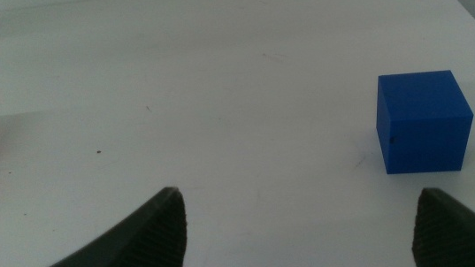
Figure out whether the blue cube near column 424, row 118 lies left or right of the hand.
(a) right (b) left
(a)
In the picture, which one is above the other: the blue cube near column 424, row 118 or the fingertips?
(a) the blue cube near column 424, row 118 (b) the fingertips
(a)
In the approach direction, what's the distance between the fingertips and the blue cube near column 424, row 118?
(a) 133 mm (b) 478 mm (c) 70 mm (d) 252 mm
(a)
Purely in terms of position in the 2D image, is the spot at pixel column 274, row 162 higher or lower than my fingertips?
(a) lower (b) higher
(b)
